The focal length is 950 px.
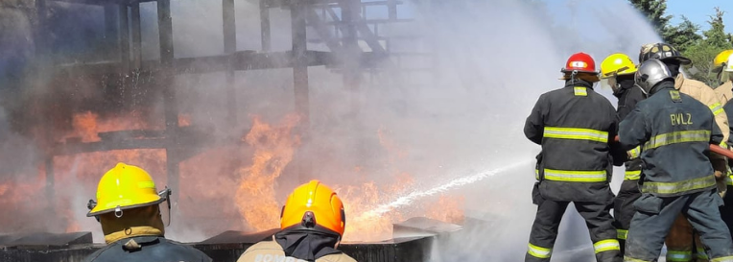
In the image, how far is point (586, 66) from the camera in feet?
21.7

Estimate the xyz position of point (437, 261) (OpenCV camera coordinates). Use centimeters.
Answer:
(55, 101, 739)

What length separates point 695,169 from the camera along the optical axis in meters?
6.00

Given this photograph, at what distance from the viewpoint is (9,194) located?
459 inches

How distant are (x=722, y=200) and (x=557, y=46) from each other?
8.67m

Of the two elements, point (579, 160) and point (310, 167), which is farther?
point (310, 167)

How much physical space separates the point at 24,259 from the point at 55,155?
405cm

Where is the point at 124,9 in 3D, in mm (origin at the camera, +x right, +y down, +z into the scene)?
(-2940, -1479, 11614)

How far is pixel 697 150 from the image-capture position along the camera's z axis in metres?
6.03

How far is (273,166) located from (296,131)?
499mm

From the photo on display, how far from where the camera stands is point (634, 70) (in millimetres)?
6906

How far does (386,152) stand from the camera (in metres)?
11.0

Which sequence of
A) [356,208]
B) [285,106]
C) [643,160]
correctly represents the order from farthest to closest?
1. [285,106]
2. [356,208]
3. [643,160]

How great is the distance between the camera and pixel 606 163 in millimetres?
6492

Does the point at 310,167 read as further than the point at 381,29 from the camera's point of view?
No

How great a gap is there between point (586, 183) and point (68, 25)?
8137mm

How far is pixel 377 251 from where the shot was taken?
22.7 feet

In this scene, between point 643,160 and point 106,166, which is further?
point 106,166

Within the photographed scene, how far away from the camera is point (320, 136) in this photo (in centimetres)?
1090

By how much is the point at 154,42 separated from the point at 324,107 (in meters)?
2.97

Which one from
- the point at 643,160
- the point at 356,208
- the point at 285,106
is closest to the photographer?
the point at 643,160

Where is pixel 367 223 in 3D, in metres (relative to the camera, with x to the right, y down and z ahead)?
(0.01, 0.88, 9.17)

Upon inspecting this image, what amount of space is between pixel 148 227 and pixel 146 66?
8734mm
